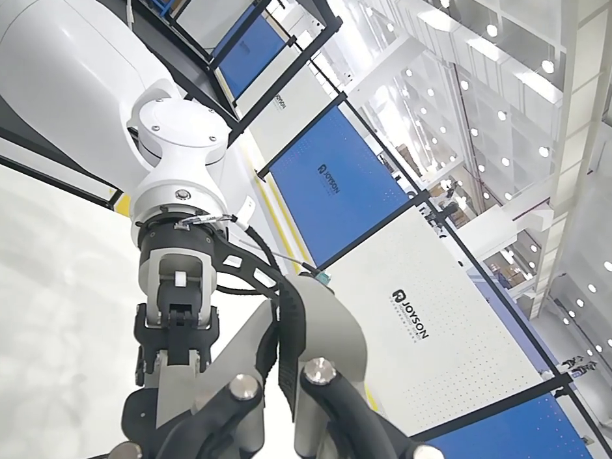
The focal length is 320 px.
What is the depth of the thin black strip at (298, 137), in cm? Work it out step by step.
Actual span ≈ 65.8 cm
Edges: (259, 176), (344, 93)
Apparent span = √((344 − 259)² + (176 − 93)²) = 119 px
Depth = focal length × actual span / apparent span = 320 × 65.8 / 119 = 176.9 cm
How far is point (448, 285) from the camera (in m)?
1.30
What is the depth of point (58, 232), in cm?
37.7
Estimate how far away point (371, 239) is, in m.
1.50
